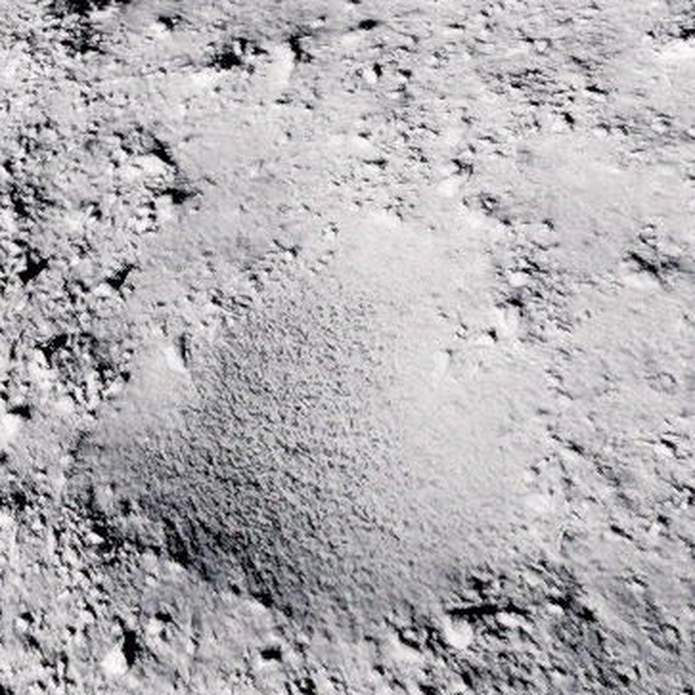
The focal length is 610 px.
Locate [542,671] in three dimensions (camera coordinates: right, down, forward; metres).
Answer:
(0.33, 0.55, 0.97)

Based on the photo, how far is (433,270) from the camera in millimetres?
1449

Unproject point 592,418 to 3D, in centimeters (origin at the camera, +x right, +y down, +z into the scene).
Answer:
(47, 14, 117)

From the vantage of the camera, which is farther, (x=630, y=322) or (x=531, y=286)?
(x=531, y=286)

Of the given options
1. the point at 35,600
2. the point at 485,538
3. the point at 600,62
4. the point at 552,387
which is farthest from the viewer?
the point at 600,62

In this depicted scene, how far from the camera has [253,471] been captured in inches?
52.1

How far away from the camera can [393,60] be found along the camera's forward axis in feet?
6.03

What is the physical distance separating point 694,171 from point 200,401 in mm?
1195

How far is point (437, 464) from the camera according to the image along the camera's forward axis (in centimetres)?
121

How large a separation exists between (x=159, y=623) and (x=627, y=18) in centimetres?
179

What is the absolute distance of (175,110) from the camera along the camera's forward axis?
6.68ft

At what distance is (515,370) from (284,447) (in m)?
0.52

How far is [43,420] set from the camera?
5.18 ft

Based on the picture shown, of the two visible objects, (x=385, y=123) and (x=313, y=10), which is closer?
(x=385, y=123)

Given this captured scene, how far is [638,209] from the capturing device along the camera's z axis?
137cm

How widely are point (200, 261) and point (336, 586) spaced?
3.13 feet

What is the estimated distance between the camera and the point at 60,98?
2.27 metres

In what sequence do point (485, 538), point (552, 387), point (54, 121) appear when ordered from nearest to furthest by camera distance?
point (485, 538)
point (552, 387)
point (54, 121)

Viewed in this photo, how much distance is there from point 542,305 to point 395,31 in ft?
3.32

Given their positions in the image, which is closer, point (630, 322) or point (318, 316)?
point (630, 322)

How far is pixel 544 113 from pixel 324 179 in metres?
0.56

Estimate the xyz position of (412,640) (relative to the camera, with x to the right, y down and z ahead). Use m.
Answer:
(0.12, 0.54, 1.05)

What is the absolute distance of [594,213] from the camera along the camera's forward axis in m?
1.40
